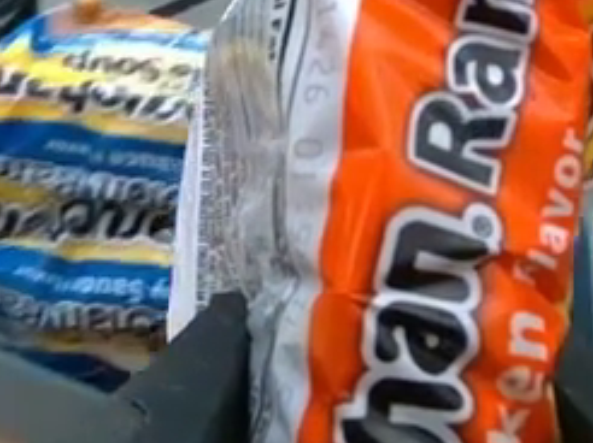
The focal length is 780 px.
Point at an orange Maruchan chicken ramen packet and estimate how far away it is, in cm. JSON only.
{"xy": [449, 15], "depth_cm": 7.1}
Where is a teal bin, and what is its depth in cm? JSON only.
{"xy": [20, 400], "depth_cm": 21.2}
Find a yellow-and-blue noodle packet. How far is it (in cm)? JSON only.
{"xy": [32, 241], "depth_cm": 20.2}
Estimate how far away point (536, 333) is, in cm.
6.8
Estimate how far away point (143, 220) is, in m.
0.199
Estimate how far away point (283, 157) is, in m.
0.078
